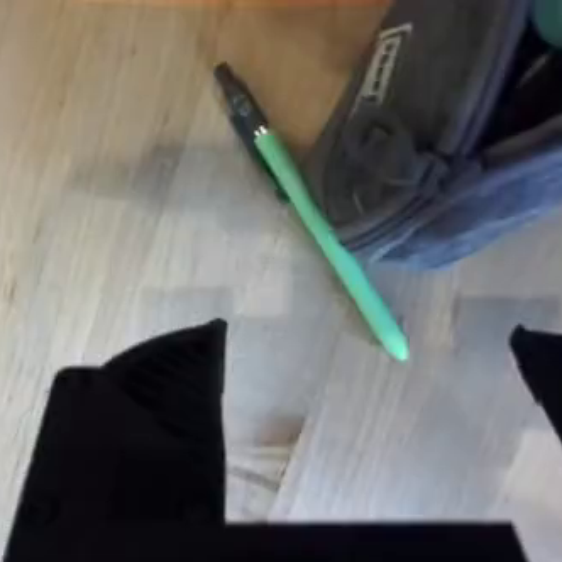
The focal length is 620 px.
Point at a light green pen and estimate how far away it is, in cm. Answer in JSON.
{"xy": [264, 146], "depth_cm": 26.4}
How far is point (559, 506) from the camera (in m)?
0.275
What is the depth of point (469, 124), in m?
0.178
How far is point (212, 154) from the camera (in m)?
0.272
